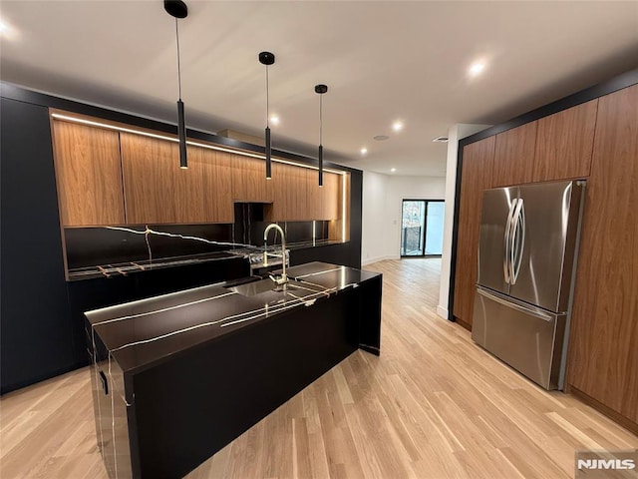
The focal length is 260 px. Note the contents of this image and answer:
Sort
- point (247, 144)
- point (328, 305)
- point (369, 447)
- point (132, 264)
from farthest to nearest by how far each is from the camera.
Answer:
1. point (247, 144)
2. point (132, 264)
3. point (328, 305)
4. point (369, 447)

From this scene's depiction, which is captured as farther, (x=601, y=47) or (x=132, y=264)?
(x=132, y=264)

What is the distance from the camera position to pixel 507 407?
6.83ft

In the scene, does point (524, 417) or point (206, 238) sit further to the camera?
point (206, 238)

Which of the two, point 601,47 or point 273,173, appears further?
point 273,173

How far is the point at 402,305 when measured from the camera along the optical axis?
432cm

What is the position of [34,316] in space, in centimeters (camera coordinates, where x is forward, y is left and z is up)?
(226, 246, -67)

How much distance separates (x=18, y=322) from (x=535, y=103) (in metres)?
5.38

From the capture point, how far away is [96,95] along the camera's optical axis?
2.66m

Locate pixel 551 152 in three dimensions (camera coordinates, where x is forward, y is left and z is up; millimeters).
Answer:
(2297, -2041, 765)

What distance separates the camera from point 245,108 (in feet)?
9.84

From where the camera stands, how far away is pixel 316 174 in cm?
509

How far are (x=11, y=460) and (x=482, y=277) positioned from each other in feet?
13.2

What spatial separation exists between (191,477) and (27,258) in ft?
7.27

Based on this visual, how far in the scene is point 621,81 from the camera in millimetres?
1823

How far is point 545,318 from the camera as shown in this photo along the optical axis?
222 centimetres

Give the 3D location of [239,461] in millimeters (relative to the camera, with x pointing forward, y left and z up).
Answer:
(1608, 487, -1362)

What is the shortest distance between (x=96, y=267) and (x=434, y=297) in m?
4.92

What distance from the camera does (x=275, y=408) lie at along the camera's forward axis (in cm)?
203

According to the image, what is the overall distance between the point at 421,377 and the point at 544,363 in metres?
1.03

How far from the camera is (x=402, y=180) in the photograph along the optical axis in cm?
831

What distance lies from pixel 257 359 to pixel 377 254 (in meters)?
6.57

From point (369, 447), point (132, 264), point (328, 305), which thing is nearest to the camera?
point (369, 447)
